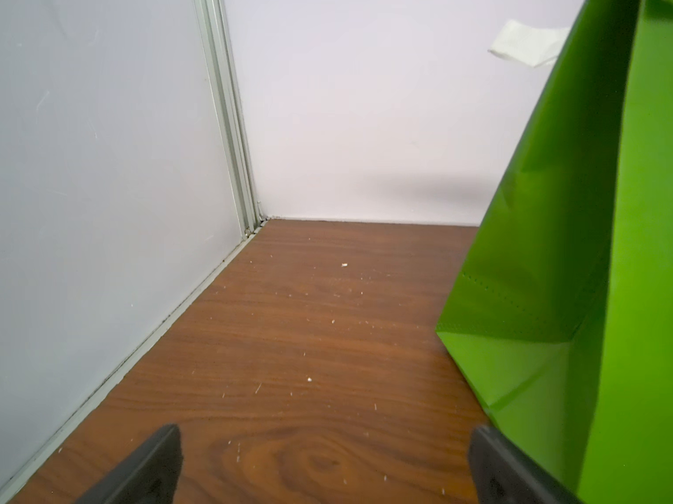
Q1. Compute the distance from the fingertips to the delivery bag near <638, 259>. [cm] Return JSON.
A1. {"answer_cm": 12.4}

